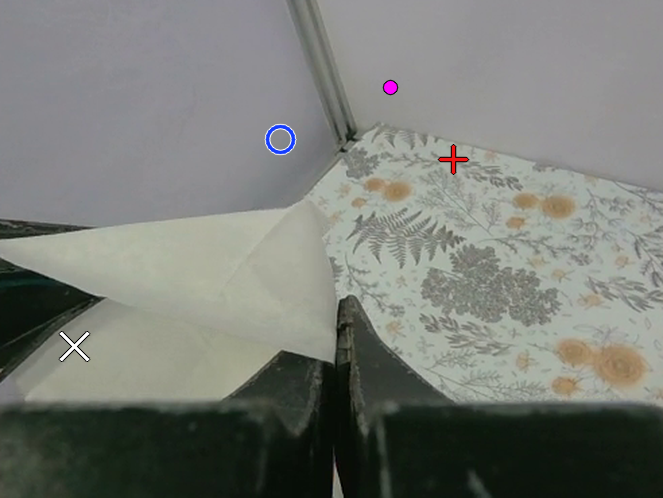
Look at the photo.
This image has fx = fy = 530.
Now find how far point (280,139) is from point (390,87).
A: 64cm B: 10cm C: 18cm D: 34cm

C

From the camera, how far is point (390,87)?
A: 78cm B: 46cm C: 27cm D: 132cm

A

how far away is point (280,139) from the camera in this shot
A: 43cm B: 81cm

B

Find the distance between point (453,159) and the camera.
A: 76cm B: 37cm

A

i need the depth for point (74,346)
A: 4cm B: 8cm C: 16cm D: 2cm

C

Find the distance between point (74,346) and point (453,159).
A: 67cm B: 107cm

A

